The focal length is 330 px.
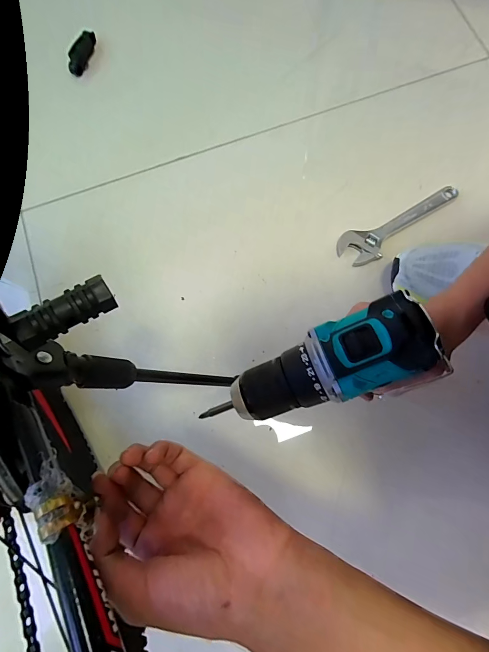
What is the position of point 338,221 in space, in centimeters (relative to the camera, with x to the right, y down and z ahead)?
(14.5, -16.1, 50.5)

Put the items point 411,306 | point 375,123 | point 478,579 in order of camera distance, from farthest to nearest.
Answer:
point 375,123 > point 478,579 > point 411,306

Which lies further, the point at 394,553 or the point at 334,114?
the point at 334,114

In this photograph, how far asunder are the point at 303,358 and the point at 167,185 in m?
0.39

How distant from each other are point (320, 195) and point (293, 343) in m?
0.24

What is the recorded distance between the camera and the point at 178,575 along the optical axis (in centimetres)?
16.5

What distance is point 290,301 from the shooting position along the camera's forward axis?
0.47m

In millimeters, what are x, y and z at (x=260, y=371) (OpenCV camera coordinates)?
(13, 36, 256)

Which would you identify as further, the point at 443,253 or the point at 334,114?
the point at 334,114

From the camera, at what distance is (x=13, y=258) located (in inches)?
19.07

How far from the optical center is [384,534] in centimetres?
39.1

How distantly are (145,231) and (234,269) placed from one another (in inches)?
5.86

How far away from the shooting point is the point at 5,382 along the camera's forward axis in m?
0.18

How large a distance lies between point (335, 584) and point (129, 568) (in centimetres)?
10.9

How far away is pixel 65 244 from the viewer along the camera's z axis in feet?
1.62

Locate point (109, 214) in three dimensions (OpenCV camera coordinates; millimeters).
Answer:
(-207, -172, 501)

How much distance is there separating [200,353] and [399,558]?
339 millimetres

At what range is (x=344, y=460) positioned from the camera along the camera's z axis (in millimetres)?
426

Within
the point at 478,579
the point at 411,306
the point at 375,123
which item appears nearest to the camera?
the point at 411,306

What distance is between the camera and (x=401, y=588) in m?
0.36

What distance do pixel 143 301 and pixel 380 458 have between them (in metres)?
0.39

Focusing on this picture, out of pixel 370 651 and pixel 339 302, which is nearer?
pixel 370 651

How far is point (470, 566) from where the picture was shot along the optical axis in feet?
1.24
